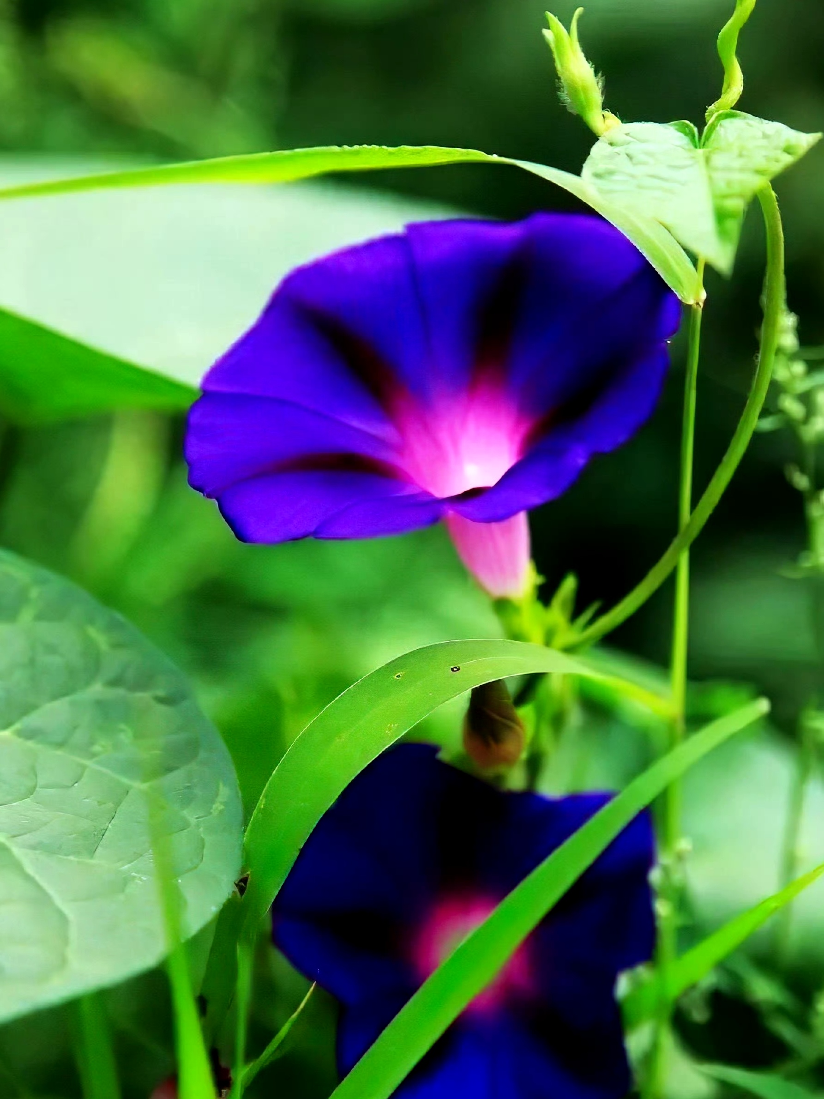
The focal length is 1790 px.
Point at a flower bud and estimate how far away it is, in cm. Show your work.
Position in the image: (577, 76)
Endpoints: (548, 12), (601, 134)
Apparent size = √((601 - 548)² + (134 - 12)²) = 133 px
Real size ≈ 1.8 cm
Distance = focal length · real size / apparent size = 1790 · 1.8 / 133 = 24.2 cm
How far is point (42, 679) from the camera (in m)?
0.272
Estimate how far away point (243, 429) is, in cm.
27.0
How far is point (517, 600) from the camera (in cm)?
28.8
